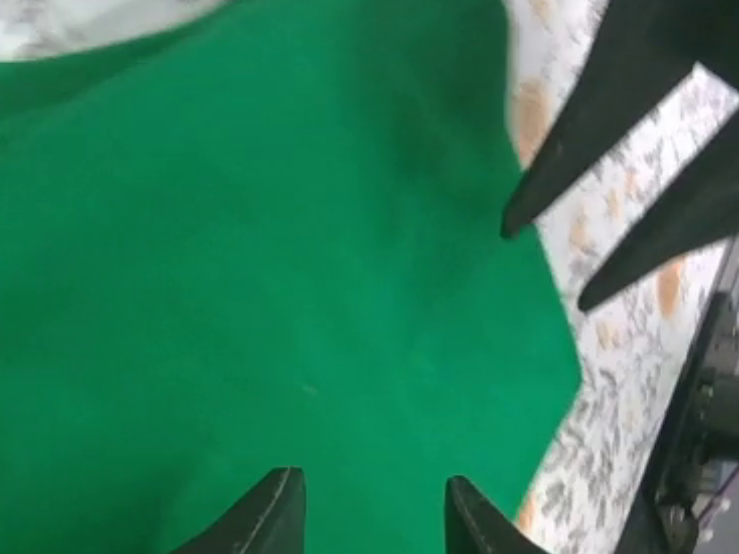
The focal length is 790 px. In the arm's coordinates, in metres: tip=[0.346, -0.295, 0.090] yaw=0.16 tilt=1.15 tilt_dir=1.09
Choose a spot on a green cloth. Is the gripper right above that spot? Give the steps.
Green cloth: at (65, 295)
Spot straight below the gripper: (211, 466)
Offset right in the image ≈ -0.034 m
Offset up in the image ≈ 0.037 m
Image right, in the arm's axes = (cos(yaw), sin(yaw)) = (cos(0.16), sin(0.16)) = (0.987, 0.159)
Image up, in the arm's axes = (-sin(yaw), cos(yaw)) = (-0.159, 0.987)
Move = offset right * image right + offset up * image up = -0.034 * (0.987, 0.159) + 0.037 * (-0.159, 0.987) = (-0.039, 0.031) m
Target = tip + move = (0.346, -0.295) + (-0.039, 0.031) = (0.307, -0.264) m
Length of the move = sqrt((-0.039)^2 + 0.031^2) = 0.050 m
Lined up (within 0.02 m)? 0.050 >= 0.02, so no
